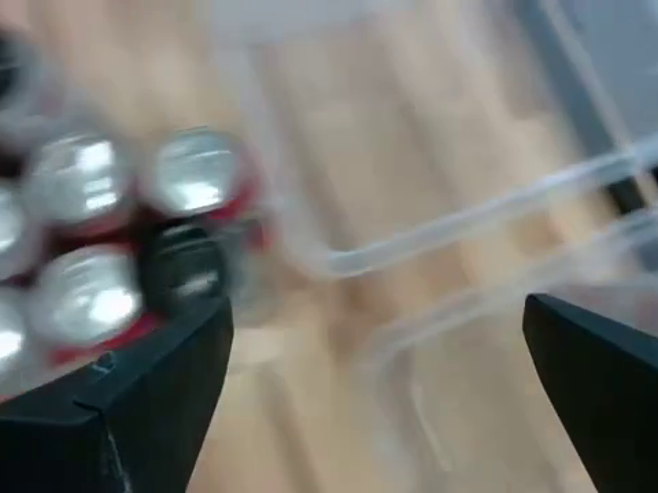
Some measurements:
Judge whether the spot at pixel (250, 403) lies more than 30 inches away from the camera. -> No.
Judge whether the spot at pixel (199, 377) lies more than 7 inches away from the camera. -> No.
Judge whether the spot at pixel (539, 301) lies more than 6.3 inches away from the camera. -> No.
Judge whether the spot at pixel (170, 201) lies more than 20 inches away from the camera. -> No.
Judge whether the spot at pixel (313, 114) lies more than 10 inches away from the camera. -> Yes.
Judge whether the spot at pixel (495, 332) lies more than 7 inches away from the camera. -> Yes.
